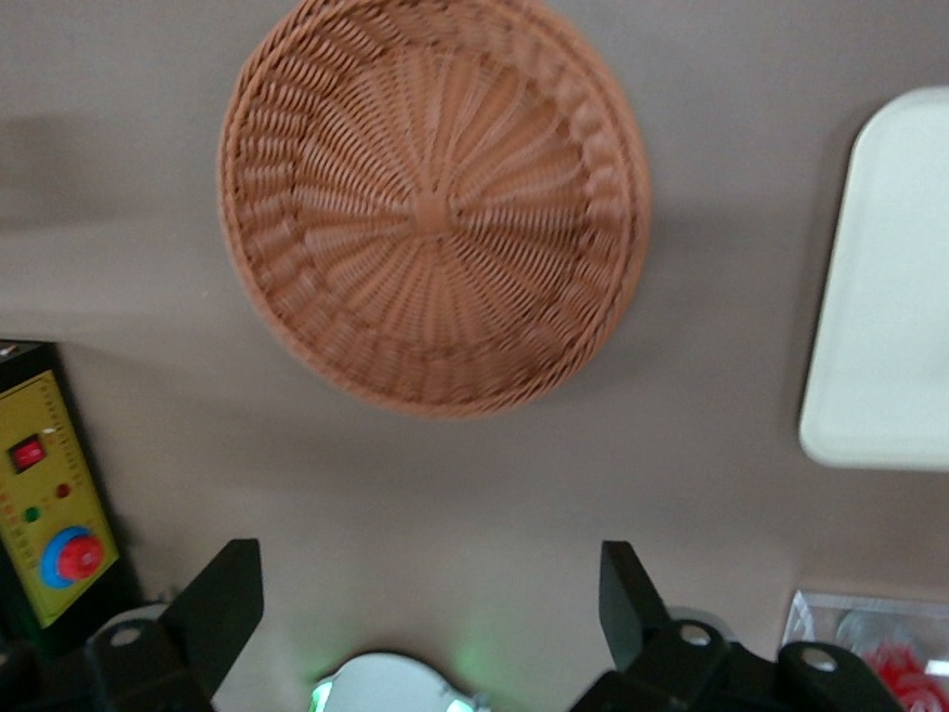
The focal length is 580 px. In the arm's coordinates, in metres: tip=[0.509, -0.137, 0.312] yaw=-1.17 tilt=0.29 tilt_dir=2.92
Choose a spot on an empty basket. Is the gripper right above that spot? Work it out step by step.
Empty basket: at (436, 199)
Where the gripper would land: (526, 280)
Error right in the picture ≈ -0.066 m
Error up in the picture ≈ 0.059 m
Picture right, in the arm's axes = (cos(yaw), sin(yaw)) = (cos(-1.17), sin(-1.17)) = (0.390, -0.921)
Picture up, in the arm's axes = (-sin(yaw), cos(yaw)) = (0.921, 0.390)
Move = error right × picture right + error up × picture up = -0.066 × (0.390, -0.921) + 0.059 × (0.921, 0.390) = (0.029, 0.084) m
Goal = tip + move = (0.509, -0.137) + (0.029, 0.084) = (0.538, -0.053) m
Distance to move = √(0.029² + 0.084²) = 0.089 m
Lined up (within 0.02 m)? 0.089 ≥ 0.02, so no
